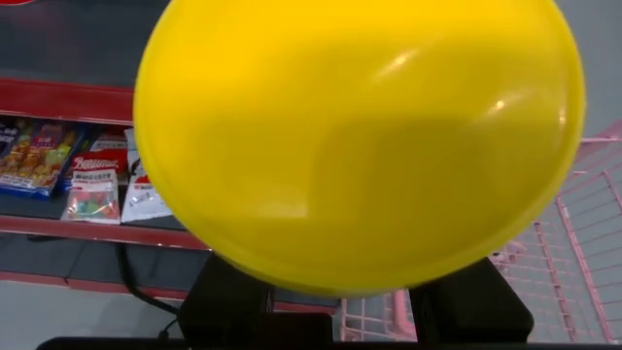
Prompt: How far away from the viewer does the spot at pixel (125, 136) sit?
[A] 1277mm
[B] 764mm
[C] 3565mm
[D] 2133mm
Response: B

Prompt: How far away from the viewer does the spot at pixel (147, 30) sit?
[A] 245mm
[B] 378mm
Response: B

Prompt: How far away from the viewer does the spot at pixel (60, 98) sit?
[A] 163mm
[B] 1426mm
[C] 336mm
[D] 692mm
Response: C

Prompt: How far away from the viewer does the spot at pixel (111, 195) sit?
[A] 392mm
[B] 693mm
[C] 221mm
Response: B

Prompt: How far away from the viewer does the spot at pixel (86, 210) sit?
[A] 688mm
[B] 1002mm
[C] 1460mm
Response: A

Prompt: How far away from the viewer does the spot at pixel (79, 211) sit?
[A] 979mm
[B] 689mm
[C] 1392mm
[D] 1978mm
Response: B

